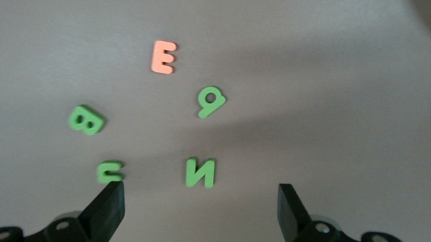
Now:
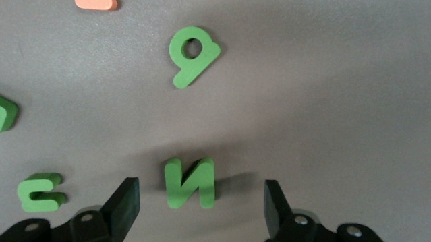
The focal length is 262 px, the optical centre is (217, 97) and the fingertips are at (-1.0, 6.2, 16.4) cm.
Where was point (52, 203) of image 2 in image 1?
[115, 179]
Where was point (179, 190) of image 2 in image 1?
[193, 176]
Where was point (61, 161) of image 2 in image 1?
[125, 154]
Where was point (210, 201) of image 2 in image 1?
[211, 184]
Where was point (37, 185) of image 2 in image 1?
[109, 166]
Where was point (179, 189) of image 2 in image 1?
[193, 175]
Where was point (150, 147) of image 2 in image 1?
[179, 150]
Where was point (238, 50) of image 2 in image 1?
[235, 100]
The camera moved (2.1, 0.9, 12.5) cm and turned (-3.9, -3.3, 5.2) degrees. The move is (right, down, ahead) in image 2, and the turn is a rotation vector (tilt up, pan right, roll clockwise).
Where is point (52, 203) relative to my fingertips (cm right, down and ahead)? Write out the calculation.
Same point in image 1: (115, 179)
Lens distortion: small
Corrected for the turn = (115, 179) rotated by (3.9, 3.3, -5.2) degrees = (140, 166)
Parallax in x = 140 - 52 = 88 px
Pixels from centre = 140 - 217 = -77 px
Depth = (focal length * move right - pixels from centre * move ahead) / parallax = (262 * 2.1 - (-77) * 12.5) / 88 = (550.2 - (-962.5)) / 88 = 1512.7 / 88 = 17.2 cm
Right of the camera: about -11.0 cm
Down from the camera: about 7.0 cm
From the fingertips = (right, down, depth) - fingertips = (-11.0, 7.0, 17.2) - (-1.0, 6.2, 16.4) = (-10.0, 0.8, 0.8) cm
Would closing now pinch that exact spot? no
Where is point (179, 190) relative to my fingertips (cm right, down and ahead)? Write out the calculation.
Same point in image 1: (193, 176)
Lens distortion: small
Corrected for the turn = (193, 176) rotated by (3.9, 3.3, -5.2) degrees = (215, 158)
Parallax in x = 215 - 179 = 36 px
Pixels from centre = 215 - 217 = -2 px
Depth = (focal length * move right - pixels from centre * move ahead) / parallax = (262 * 2.1 - (-2) * 12.5) / 36 = (550.2 - (-25)) / 36 = 575.2 / 36 = 16.0 cm
Right of the camera = (x - centre x) * depth / focal length = (179 - 217) * 16.0 / 262 = -2.3 cm
Down from the camera = (y - centre y) * depth / focal length = (190 - 97) * 16.0 / 262 = 5.7 cm
From the fingertips = (right, down, depth) - fingertips = (-2.3, 5.7, 16.0) - (-1.0, 6.2, 16.4) = (-1.3, -0.5, -0.4) cm
Would closing now pinch that exact spot? yes
